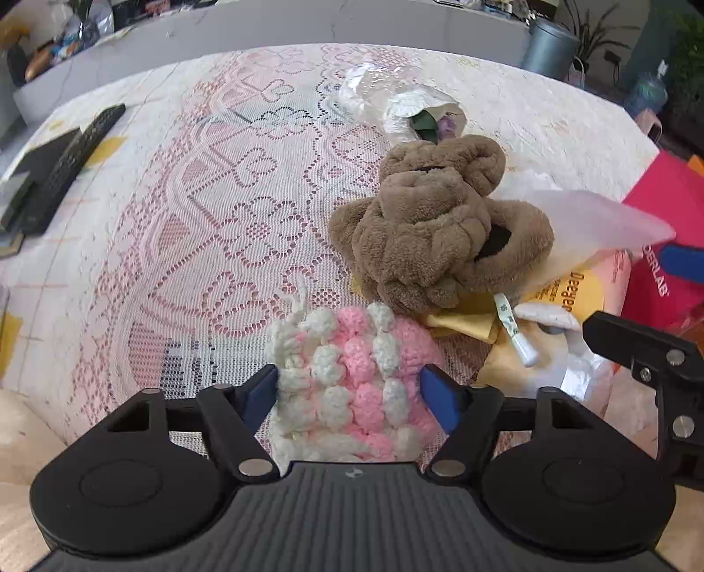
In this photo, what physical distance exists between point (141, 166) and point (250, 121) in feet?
0.378

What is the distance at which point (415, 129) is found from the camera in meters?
0.202

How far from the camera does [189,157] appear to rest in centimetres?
25.1

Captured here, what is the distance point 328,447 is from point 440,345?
87 mm

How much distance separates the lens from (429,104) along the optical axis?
0.626 feet

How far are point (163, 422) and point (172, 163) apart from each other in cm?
26.0

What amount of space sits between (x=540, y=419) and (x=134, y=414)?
113 millimetres

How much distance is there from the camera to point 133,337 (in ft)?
0.568

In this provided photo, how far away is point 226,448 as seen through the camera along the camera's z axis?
6.7 centimetres

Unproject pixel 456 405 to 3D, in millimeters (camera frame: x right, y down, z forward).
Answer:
(34, 36, 101)

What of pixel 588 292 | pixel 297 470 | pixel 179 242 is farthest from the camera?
pixel 179 242

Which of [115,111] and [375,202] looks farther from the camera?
[115,111]

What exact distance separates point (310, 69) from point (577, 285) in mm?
378

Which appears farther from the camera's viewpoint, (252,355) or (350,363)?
(252,355)

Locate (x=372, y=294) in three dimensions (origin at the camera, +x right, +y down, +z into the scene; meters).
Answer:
(0.010, -0.001, 0.180)

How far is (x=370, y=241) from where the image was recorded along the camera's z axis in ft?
0.525

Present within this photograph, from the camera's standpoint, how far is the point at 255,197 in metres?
0.227

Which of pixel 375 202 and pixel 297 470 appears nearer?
pixel 297 470

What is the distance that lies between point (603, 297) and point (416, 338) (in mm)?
101

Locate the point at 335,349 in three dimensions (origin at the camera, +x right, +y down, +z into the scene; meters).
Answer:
(-0.008, 0.024, 0.143)

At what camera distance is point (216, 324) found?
7.18 inches

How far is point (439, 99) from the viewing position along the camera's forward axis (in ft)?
0.634

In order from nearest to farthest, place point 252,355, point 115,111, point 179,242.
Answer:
point 252,355 → point 179,242 → point 115,111
